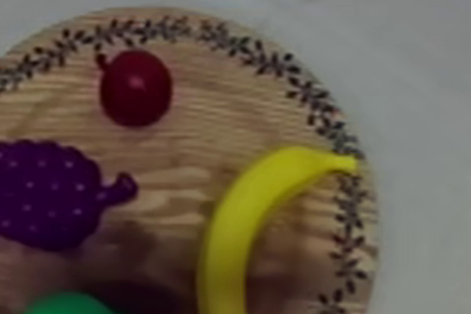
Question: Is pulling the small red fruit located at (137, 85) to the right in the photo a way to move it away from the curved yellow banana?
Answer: no

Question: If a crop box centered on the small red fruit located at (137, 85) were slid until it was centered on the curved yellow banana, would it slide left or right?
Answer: right

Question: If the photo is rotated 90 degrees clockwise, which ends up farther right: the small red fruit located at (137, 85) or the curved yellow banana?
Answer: the small red fruit

